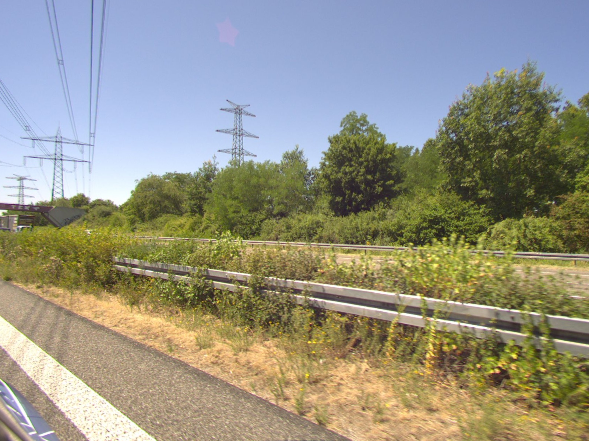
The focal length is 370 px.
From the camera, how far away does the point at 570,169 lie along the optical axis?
24483 millimetres

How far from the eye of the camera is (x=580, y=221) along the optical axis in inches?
780

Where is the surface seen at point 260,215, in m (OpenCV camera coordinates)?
(-3.73, -0.48, 40.59)

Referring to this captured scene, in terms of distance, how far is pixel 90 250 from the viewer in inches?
367

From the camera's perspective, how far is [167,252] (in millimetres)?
7570

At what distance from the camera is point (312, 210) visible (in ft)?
124

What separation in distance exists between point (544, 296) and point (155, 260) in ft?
20.5

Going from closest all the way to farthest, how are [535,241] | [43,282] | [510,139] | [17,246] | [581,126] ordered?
[43,282] → [17,246] → [535,241] → [510,139] → [581,126]

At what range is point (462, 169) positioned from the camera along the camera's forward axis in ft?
83.1

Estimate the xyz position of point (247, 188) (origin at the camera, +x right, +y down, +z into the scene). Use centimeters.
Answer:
(-522, -343, 4091)

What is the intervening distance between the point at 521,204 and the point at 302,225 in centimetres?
1718

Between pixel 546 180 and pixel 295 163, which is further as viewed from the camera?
pixel 295 163

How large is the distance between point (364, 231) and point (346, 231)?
4.69 feet

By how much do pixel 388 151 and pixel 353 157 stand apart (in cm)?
328

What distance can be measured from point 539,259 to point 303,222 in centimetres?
1944

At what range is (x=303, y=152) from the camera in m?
43.7

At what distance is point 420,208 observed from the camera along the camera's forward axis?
27.1 meters

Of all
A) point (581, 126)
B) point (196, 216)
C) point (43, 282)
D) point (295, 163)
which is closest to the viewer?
point (43, 282)

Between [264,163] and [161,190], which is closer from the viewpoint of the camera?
[264,163]

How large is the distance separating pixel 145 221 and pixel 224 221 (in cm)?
2960

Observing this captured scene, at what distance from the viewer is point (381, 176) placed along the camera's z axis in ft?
104

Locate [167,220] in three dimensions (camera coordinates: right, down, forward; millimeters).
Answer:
(-21353, -25, 62648)
